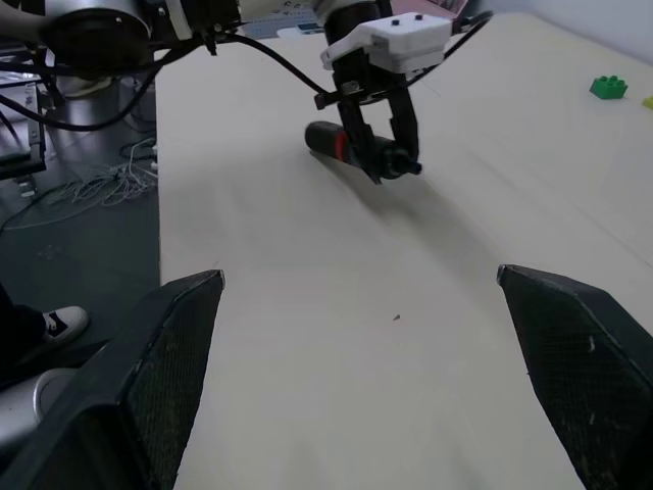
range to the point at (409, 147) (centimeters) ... 34.5
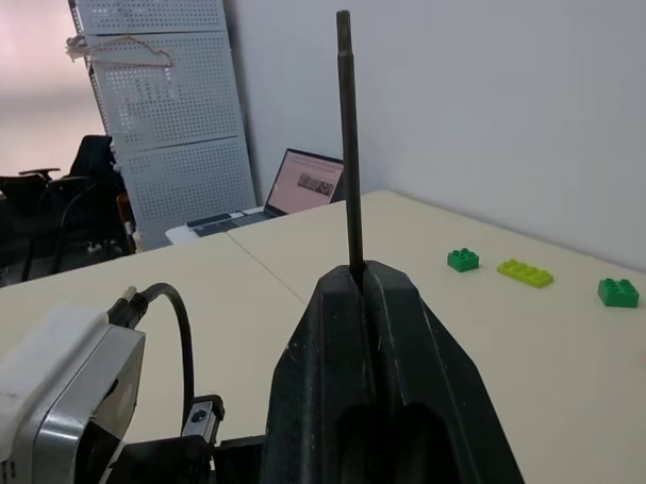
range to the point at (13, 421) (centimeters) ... 9.6
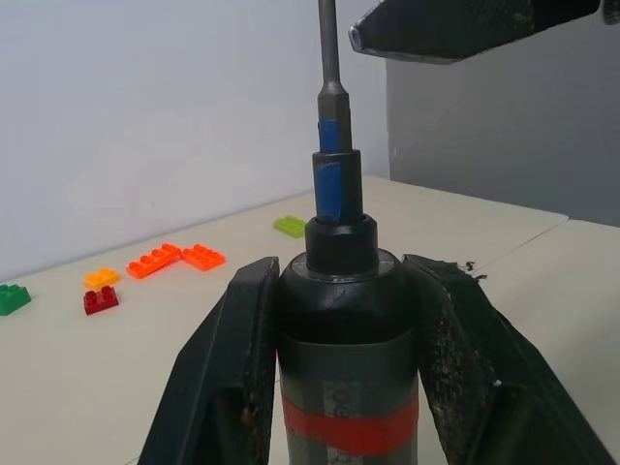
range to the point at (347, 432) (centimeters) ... 8.2
